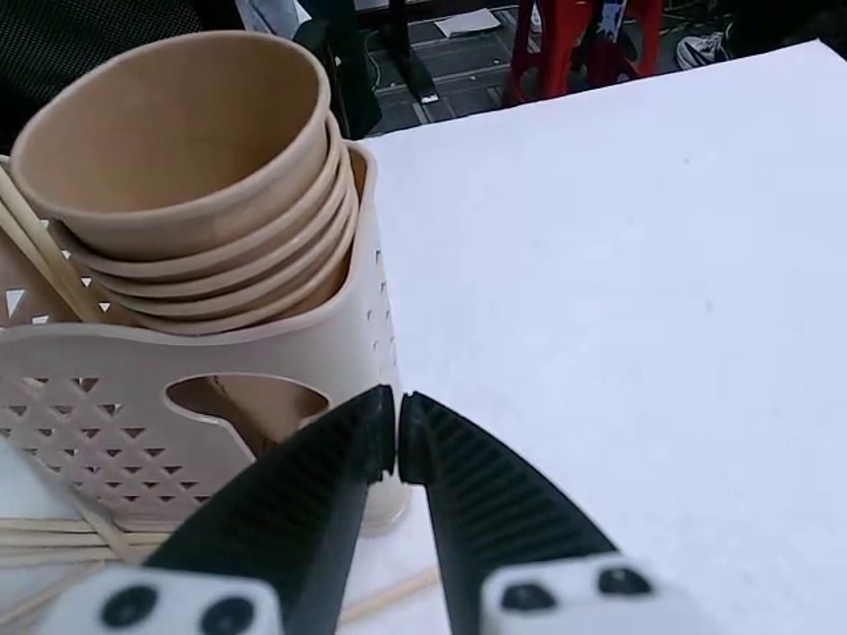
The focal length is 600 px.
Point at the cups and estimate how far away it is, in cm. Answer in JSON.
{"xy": [174, 147], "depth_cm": 17.3}
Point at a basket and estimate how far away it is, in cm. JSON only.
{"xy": [134, 412], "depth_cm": 19.1}
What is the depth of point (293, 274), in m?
0.149
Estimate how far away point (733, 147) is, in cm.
40.2
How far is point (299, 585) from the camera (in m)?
0.080
